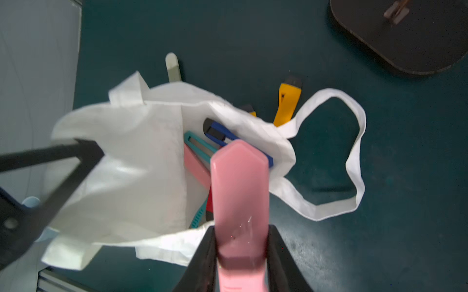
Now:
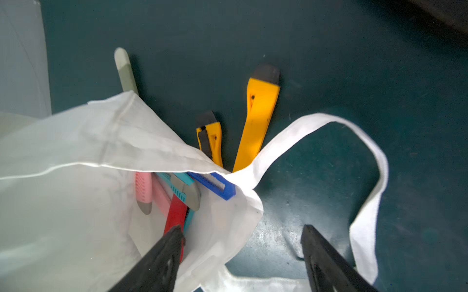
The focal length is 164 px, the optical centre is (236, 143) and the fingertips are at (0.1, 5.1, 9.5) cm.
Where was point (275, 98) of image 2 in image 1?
[298, 97]
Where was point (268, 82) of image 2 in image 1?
[294, 86]
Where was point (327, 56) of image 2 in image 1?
[330, 75]
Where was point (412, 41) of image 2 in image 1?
[375, 71]
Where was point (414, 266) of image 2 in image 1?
[382, 200]
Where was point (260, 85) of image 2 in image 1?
[289, 88]
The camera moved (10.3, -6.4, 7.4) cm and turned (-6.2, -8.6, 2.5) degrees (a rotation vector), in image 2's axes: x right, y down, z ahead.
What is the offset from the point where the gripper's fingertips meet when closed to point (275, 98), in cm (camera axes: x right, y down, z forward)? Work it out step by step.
In image 1: (298, 97)
Lens distortion: small
Corrected for the turn = (298, 97) rotated by (6.2, 8.6, -2.5) degrees = (329, 69)
Parallax in x = 329 - 275 = 54 px
Pixels from centre = 329 - 236 = 93 px
Depth = (focal length · move right - pixels from centre · move ahead) / parallax = (164 · 10.3 - 93 · 7.4) / 54 = (1689.2 - 688.2) / 54 = 1001 / 54 = 18.5 cm
Right of the camera ≈ 4.3 cm
Down from the camera ≈ -4.7 cm
From the fingertips = (right, down, depth) - fingertips = (4.3, -4.7, 18.5) - (0.1, 5.1, 9.5) = (4.2, -9.8, 9.0) cm
Would closing now pinch that exact spot? no
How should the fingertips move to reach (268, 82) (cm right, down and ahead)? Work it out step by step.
In image 1: (294, 86)
Lens distortion: small
Corrected for the turn = (294, 86) rotated by (6.2, 8.6, -2.5) degrees = (324, 57)
Parallax in x = 324 - 268 = 56 px
Pixels from centre = 324 - 236 = 88 px
Depth = (focal length · move right - pixels from centre · move ahead) / parallax = (164 · 10.3 - 88 · 7.4) / 56 = (1689.2 - 651.2) / 56 = 1038 / 56 = 18.5 cm
Right of the camera ≈ 3.6 cm
Down from the camera ≈ -6.5 cm
From the fingertips = (right, down, depth) - fingertips = (3.6, -6.5, 18.5) - (0.1, 5.1, 9.5) = (3.5, -11.6, 9.0) cm
Would closing now pinch that exact spot? no
